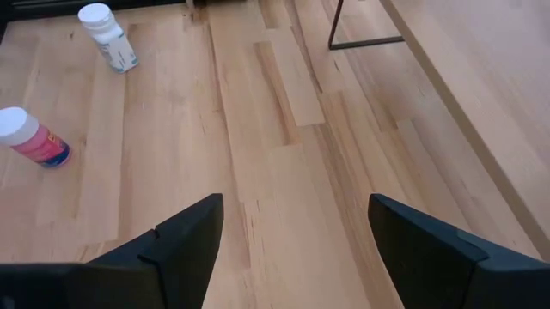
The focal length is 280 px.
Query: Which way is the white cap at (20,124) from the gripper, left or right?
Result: left
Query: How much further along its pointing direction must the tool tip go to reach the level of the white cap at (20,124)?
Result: 181 millimetres
